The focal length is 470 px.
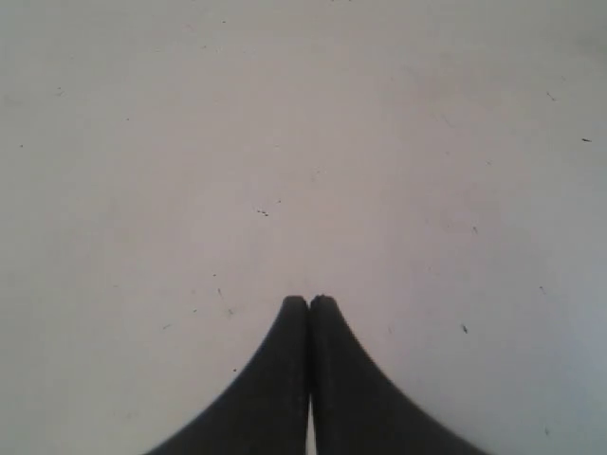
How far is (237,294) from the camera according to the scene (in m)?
0.262

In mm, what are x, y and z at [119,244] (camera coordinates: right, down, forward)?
(-112, 23, 287)

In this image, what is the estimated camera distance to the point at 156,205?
0.311 metres

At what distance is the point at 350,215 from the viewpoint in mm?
305

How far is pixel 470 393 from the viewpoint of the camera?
0.224 metres

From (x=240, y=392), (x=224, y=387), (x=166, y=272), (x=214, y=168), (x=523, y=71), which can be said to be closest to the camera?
(x=240, y=392)

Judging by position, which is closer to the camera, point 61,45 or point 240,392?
point 240,392

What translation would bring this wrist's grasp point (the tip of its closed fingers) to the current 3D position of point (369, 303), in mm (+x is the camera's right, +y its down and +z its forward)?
(36, 22, 139)

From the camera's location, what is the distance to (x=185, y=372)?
0.762 feet

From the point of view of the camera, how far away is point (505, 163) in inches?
13.49

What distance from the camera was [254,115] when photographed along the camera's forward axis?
1.251ft

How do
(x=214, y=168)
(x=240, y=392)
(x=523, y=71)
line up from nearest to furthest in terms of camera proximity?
1. (x=240, y=392)
2. (x=214, y=168)
3. (x=523, y=71)

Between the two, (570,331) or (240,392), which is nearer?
(240,392)

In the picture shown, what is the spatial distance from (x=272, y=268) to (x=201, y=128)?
14.9cm

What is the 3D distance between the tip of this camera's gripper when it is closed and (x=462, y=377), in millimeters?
144

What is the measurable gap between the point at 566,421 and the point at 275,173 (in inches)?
8.64

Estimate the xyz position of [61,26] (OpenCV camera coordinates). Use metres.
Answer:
(-0.240, -0.180, 0.470)

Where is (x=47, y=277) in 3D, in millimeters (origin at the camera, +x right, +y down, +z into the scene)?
(-146, 41, 270)

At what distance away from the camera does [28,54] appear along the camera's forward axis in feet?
1.421

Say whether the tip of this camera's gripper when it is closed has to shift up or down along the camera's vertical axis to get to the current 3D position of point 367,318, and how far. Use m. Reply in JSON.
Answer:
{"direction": "down", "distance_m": 0.029}

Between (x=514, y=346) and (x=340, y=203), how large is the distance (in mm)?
132

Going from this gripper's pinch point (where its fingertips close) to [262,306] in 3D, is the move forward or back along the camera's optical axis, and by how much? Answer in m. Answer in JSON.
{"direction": "forward", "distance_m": 0.137}

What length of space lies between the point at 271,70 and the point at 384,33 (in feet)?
0.450

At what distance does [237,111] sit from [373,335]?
221 millimetres

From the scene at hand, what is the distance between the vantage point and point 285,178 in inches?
12.94

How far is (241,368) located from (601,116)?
1.140ft

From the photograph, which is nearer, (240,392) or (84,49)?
(240,392)
